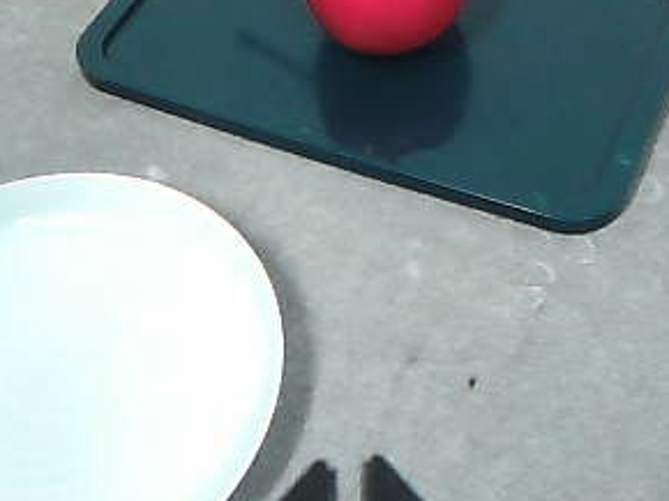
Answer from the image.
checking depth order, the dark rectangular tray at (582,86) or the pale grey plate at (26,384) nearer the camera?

The pale grey plate

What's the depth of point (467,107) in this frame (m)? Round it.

0.46 metres

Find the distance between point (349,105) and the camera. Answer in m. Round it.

0.47 metres

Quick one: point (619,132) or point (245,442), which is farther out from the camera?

Point (619,132)

